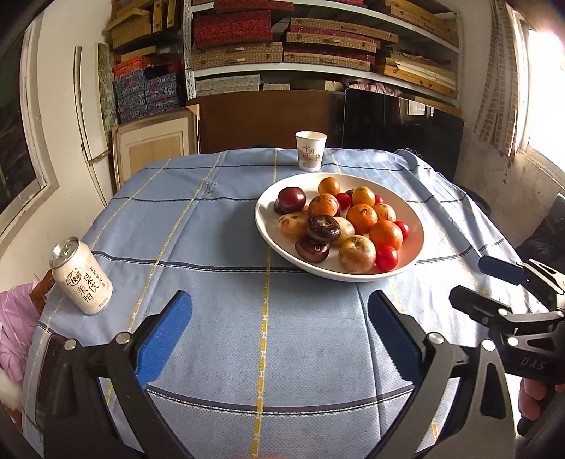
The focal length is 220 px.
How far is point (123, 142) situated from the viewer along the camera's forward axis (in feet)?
3.51

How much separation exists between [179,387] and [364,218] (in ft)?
0.98

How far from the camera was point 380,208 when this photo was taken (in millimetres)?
304

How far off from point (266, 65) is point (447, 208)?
1176mm

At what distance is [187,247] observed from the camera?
0.29 metres

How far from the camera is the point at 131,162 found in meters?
1.13

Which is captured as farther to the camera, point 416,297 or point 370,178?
point 370,178

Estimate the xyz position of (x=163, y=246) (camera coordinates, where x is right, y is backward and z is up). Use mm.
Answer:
(-176, -296, -21)

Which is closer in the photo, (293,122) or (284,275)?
(284,275)

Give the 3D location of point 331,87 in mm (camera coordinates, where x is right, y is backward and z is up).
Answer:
(328, -1117, 909)

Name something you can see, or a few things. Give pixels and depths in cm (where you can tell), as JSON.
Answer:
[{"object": "white plate", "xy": [413, 247], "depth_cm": 26.0}, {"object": "paper cup", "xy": [310, 150], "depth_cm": 46.1}, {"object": "white drink can", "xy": [82, 277]}]

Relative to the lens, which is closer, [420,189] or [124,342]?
[124,342]

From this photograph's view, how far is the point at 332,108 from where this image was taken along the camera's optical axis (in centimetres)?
112.3

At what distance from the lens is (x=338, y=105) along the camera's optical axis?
43.52 inches

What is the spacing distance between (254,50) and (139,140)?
89.2 centimetres

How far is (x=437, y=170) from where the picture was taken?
1.22 metres

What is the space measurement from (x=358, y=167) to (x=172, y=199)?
17.83 inches

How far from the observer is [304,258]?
0.26m
